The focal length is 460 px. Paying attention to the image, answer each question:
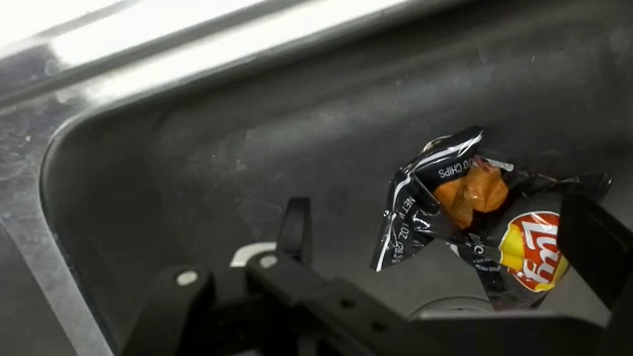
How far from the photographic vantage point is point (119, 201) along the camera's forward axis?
305 mm

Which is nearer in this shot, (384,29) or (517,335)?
(517,335)

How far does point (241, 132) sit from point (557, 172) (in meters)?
0.23

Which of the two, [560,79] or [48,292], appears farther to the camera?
[560,79]

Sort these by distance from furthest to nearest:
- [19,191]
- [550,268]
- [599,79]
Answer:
1. [599,79]
2. [550,268]
3. [19,191]

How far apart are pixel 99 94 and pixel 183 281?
0.15m

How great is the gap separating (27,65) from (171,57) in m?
0.07

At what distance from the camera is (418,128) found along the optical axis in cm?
32.9

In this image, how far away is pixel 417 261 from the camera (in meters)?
0.37

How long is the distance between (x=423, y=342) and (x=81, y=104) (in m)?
0.21

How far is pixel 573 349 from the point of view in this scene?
8.2 cm

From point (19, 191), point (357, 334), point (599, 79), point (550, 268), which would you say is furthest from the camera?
point (599, 79)

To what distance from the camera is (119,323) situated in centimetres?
28.3

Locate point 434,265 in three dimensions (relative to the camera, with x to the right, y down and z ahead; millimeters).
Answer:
(95, 70, 366)

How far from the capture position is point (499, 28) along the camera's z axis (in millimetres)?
290

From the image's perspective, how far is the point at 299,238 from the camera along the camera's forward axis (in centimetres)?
13.2

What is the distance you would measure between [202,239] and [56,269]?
0.13 m

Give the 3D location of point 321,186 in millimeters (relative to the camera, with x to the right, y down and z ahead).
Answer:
(4, 6, 355)

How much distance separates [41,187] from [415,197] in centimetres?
20.7

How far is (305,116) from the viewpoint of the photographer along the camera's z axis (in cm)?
33.8

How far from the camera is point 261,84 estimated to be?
32.9cm

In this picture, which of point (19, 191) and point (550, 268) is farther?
point (550, 268)

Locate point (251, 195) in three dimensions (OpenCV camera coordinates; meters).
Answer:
(-0.050, 0.014, 0.366)
